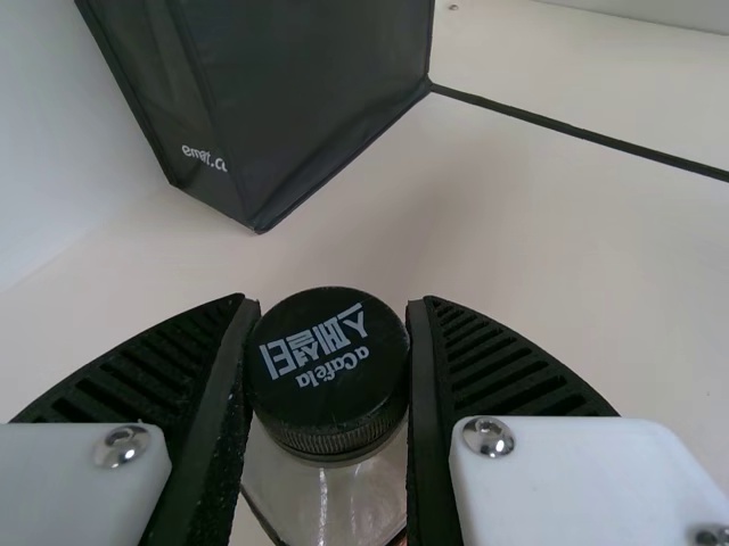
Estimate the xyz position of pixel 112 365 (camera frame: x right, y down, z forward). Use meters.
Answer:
(-0.051, 0.020, 0.090)

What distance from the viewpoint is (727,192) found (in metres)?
0.380

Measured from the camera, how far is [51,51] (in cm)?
32.1

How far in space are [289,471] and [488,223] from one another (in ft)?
1.002

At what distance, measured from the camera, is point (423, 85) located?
0.508m

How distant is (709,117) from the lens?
0.449 metres

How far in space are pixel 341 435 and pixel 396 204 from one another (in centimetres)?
32.1

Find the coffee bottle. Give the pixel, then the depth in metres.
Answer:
[329,371], 0.102 metres

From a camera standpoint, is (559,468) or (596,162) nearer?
(559,468)

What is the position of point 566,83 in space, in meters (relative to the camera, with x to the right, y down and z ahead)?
(0.233, -0.211, 0.508)

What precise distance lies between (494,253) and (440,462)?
30.3 cm

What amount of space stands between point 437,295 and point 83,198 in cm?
31.7

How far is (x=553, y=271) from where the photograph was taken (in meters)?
0.342

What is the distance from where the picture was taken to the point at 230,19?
0.911 feet

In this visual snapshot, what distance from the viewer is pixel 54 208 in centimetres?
37.1

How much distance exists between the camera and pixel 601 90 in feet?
1.622

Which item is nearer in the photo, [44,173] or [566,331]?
[566,331]

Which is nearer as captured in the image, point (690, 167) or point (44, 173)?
point (44, 173)
